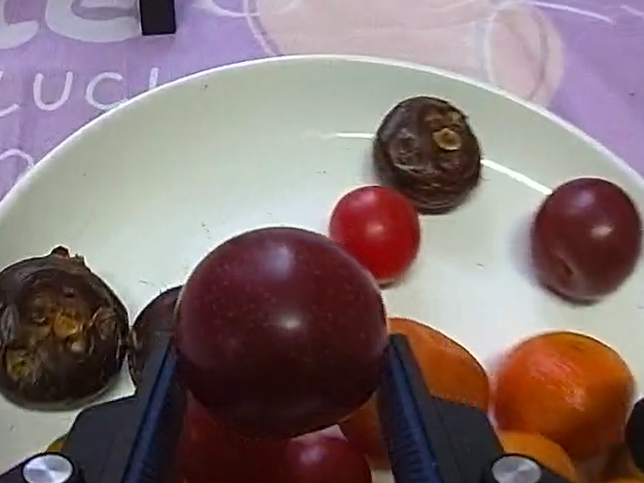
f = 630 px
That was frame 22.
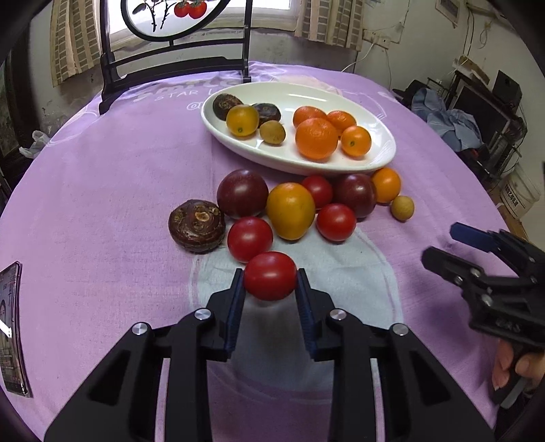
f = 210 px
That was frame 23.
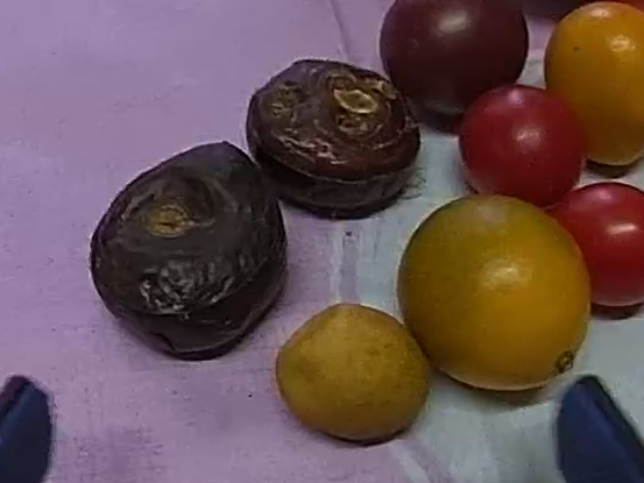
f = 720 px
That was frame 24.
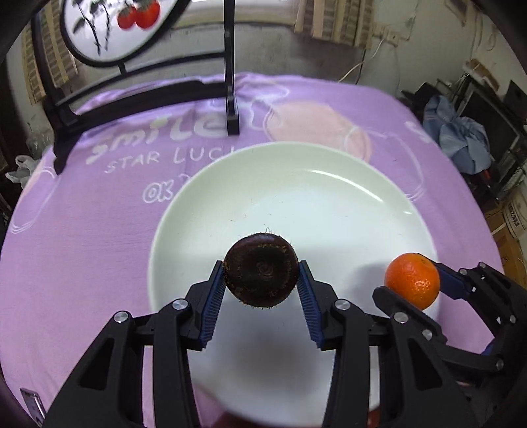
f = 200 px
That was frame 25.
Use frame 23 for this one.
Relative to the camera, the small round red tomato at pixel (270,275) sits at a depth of 111 millimeters.
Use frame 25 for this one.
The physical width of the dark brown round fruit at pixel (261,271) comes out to 43 millimeters.
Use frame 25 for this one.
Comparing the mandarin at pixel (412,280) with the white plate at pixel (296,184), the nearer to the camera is the mandarin.
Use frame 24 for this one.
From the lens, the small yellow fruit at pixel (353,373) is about 125 millimeters away.
